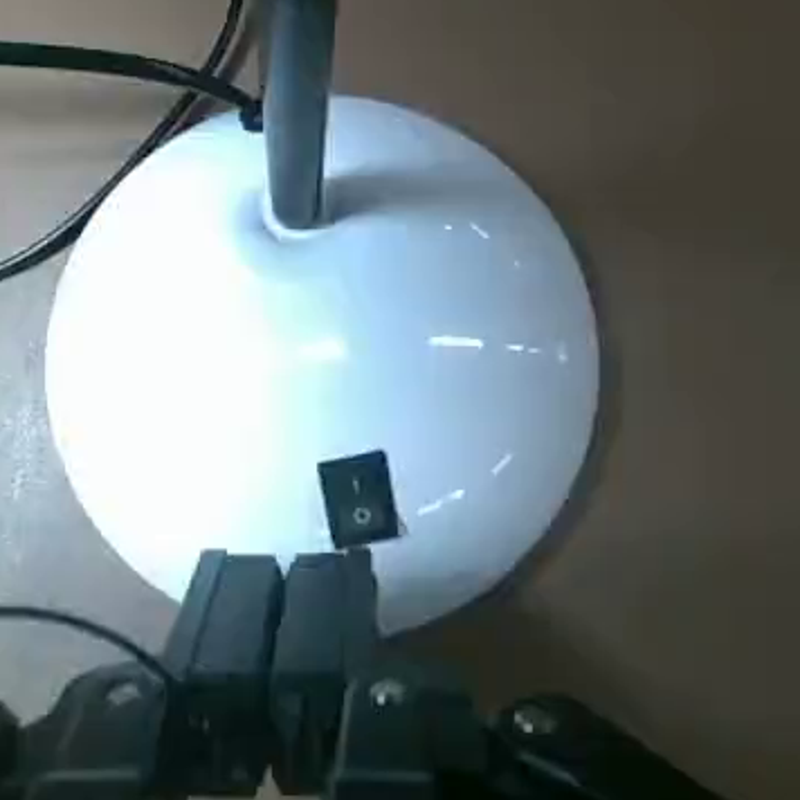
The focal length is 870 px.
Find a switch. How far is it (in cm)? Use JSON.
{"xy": [358, 497], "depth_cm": 19.2}
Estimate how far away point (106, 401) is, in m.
0.217
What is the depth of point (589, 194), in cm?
24.0
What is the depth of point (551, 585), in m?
0.220
